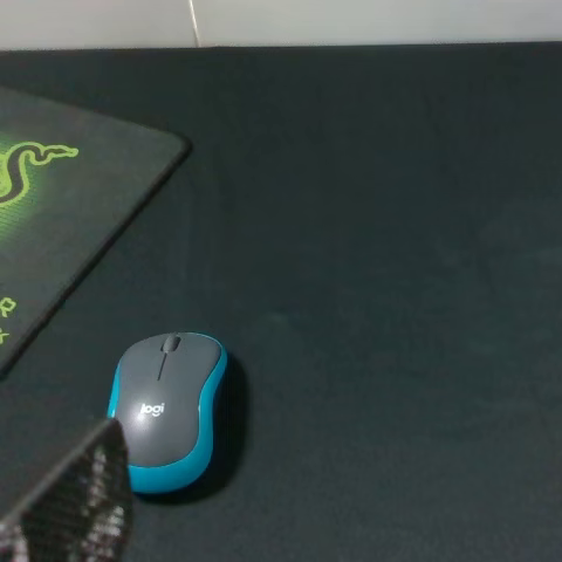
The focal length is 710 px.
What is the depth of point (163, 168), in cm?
52.7
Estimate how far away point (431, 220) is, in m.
0.50
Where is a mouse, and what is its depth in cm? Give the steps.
Location: (170, 374)
Edge pixels: (150, 493), (175, 333)
Size in pixels = √((175 - 150)² + (493 - 333)²) = 162 px
Physical size ≈ 8.7 cm
Distance = focal length · physical size / size in pixels = 710 · 8.7 / 162 = 38.1 cm
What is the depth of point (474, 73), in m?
0.62
